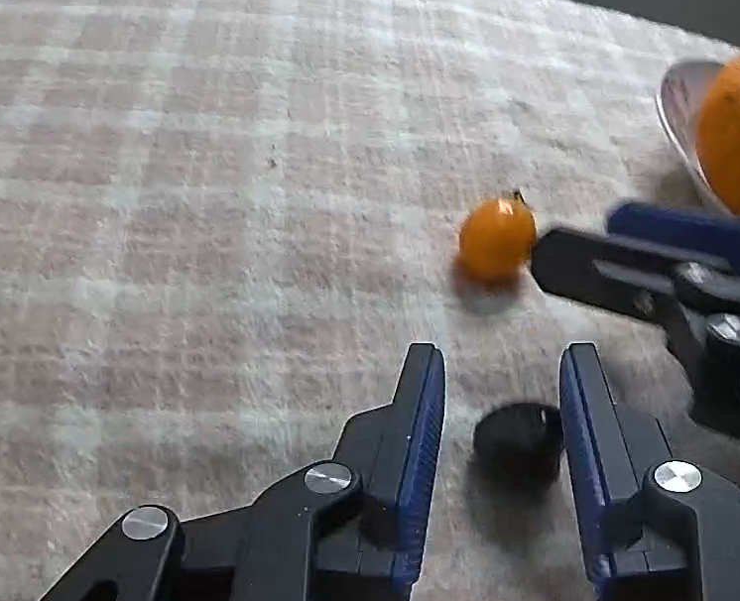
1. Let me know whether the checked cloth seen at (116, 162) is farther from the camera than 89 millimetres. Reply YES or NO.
YES
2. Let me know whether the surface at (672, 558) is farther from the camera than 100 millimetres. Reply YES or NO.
NO
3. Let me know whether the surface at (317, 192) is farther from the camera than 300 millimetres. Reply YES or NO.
NO
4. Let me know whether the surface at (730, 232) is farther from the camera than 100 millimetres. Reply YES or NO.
YES
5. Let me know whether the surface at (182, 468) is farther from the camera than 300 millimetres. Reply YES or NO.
NO
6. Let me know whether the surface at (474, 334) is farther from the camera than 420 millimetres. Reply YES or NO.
NO
